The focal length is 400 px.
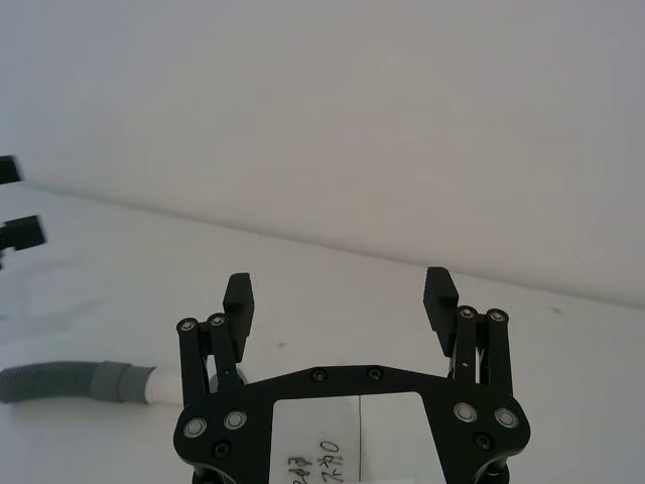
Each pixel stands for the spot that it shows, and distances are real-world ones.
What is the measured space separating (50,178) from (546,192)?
60.8 centimetres

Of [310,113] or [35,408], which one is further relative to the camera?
[310,113]

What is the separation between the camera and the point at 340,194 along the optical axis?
448 mm

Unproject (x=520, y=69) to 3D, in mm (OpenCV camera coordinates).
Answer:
(168, -149, 337)

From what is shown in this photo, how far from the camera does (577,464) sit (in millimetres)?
270

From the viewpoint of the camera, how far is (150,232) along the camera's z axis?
446 millimetres

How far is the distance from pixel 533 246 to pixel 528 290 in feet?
0.156

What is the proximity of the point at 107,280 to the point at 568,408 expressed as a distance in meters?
0.411

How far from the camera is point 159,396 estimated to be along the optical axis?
10.73 inches

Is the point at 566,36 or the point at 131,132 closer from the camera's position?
the point at 566,36

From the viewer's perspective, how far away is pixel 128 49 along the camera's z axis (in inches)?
17.20

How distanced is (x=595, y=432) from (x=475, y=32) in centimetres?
33.1

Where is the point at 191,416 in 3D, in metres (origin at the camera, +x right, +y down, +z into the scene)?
(-0.035, 0.047, 0.105)

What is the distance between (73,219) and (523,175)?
48.8cm

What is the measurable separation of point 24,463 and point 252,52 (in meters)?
0.381

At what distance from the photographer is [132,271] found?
1.261 ft

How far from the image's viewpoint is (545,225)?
39.8cm

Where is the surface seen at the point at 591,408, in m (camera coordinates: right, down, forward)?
(0.209, 0.131, 0.307)

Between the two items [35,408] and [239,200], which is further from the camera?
[239,200]

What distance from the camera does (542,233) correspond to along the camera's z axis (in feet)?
1.321

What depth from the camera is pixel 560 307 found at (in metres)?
0.400
